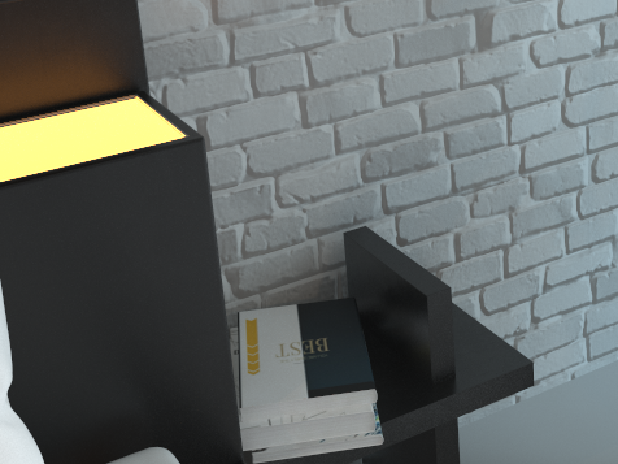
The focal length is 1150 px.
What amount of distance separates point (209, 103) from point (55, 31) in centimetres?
28

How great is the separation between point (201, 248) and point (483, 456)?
0.84m

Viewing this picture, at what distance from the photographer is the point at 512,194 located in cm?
195

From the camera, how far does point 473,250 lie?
1955 mm

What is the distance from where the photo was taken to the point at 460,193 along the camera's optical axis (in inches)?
74.7

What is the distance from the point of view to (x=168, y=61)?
1590 mm

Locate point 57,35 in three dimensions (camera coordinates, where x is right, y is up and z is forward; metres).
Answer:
(-0.31, 0.24, 1.43)

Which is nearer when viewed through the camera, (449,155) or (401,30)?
(401,30)

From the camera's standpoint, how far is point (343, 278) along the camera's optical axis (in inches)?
72.9

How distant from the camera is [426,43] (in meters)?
1.77

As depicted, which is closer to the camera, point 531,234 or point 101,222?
point 101,222

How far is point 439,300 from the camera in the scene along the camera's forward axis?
161 cm

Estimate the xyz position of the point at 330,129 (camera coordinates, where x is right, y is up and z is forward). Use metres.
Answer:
(0.03, 0.16, 1.74)

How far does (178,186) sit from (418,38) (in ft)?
1.92

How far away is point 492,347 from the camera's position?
173 cm

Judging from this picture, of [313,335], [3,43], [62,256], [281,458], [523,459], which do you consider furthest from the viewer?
[523,459]

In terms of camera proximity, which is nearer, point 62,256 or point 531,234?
point 62,256

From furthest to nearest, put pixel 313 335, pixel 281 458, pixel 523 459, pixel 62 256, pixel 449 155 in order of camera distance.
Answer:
pixel 523 459
pixel 449 155
pixel 313 335
pixel 281 458
pixel 62 256

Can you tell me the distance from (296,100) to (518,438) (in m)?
0.75

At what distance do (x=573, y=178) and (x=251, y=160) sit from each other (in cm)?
63

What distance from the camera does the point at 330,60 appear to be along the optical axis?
170 cm

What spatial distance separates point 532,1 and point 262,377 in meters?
0.74

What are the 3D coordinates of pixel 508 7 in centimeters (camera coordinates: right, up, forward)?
(32, 36, 181)
